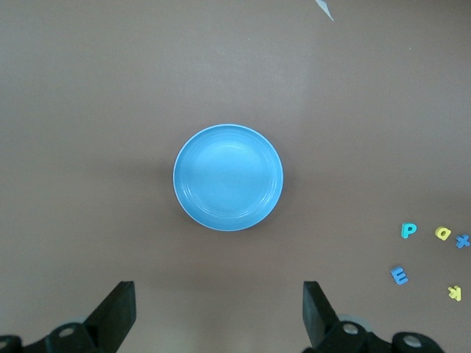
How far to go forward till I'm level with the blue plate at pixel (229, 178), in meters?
0.372 metres
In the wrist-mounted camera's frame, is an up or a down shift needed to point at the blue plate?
Up
